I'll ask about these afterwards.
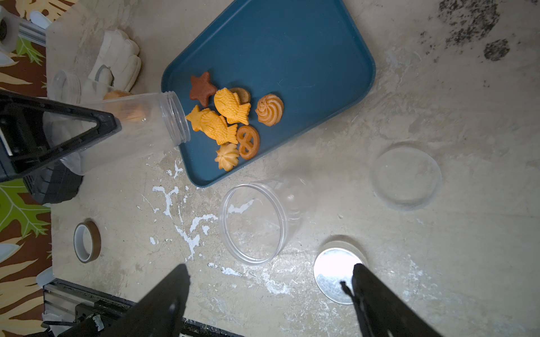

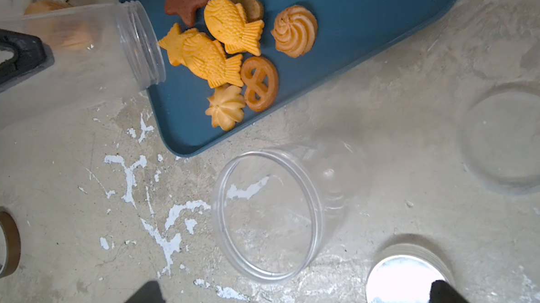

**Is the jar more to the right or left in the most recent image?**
Left

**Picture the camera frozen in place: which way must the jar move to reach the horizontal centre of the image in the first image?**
Right

